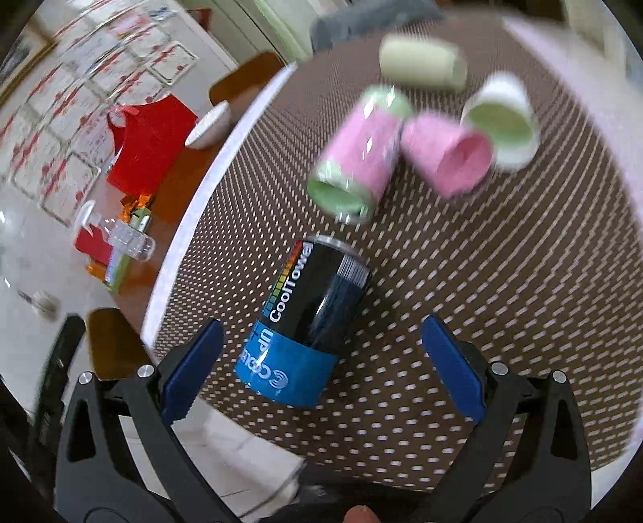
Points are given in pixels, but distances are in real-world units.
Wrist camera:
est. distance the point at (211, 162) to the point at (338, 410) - 55.2 cm
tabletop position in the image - (502, 290)
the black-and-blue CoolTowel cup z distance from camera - 14.7 cm
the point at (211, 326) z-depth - 9.7 cm
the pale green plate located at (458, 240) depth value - no pale green plate in view
